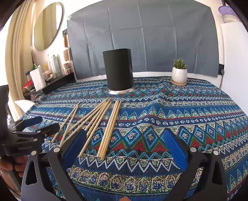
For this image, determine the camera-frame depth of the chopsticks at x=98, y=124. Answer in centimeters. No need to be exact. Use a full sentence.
The chopsticks at x=98, y=124 has a depth from the camera of 21 centimeters.
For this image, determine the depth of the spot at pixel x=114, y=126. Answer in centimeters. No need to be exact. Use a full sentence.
The spot at pixel x=114, y=126 has a depth from the camera of 21 centimeters.
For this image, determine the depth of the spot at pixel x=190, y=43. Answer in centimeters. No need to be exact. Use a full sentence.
The spot at pixel x=190, y=43 has a depth from the camera of 41 centimeters.
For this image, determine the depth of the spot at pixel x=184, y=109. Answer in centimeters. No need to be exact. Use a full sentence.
The spot at pixel x=184, y=109 has a depth from the camera of 22 centimeters.
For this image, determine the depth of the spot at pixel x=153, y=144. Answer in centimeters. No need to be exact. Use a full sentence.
The spot at pixel x=153, y=144 has a depth from the camera of 15 centimeters.
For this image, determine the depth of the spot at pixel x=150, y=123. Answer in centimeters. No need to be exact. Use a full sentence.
The spot at pixel x=150, y=123 has a depth from the camera of 19 centimeters.
